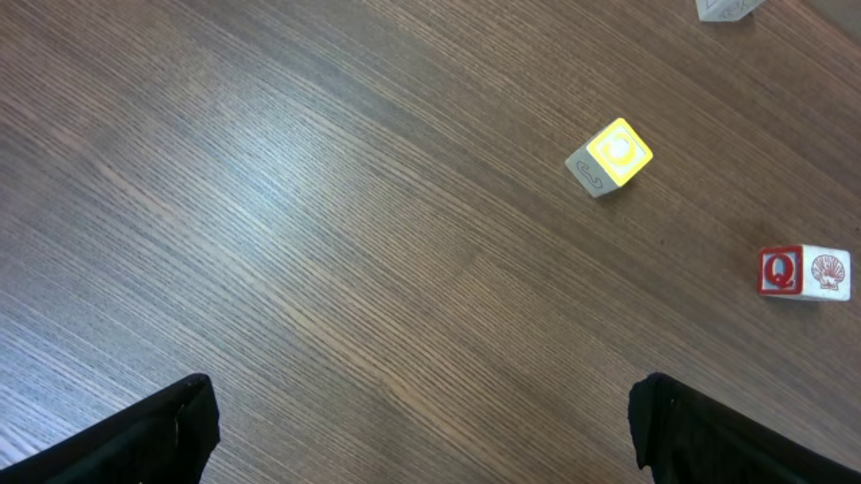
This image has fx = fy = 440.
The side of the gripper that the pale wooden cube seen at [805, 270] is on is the right.
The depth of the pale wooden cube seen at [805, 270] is 249 millimetres.
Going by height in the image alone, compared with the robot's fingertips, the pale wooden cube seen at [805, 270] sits higher.
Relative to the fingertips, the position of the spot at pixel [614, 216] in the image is higher.
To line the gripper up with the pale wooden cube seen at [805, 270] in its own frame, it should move 215 millimetres right and 52 millimetres down.
